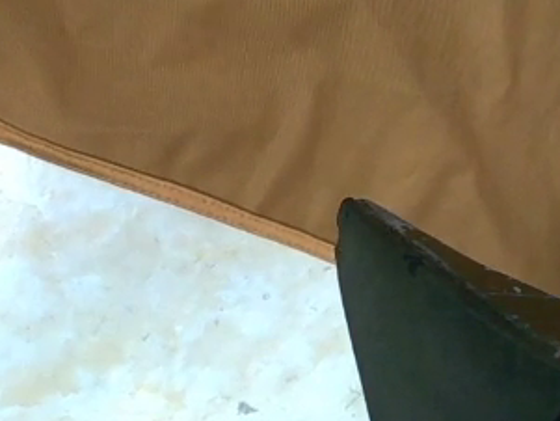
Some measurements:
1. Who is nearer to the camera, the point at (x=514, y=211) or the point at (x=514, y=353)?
the point at (x=514, y=353)
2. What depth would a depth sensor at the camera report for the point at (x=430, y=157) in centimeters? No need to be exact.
about 34 cm
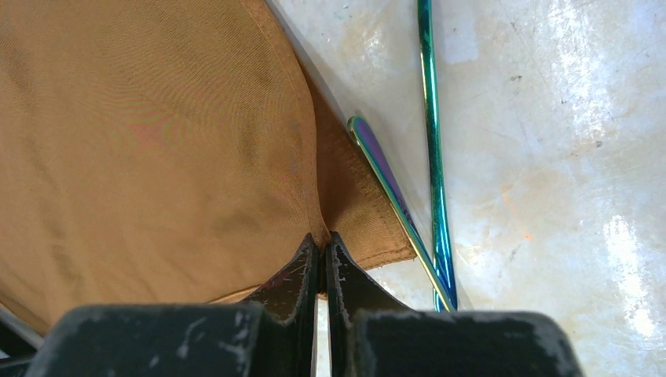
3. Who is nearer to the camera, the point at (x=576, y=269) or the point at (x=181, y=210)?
the point at (x=576, y=269)
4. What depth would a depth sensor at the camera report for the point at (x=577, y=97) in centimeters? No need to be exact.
about 11 cm
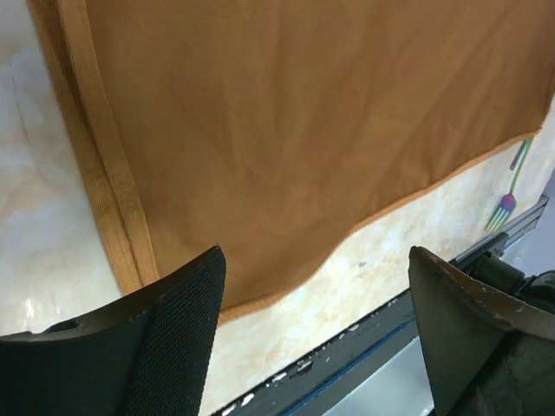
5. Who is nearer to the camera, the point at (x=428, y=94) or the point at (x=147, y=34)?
the point at (x=147, y=34)
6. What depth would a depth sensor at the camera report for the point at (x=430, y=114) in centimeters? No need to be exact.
about 27 cm
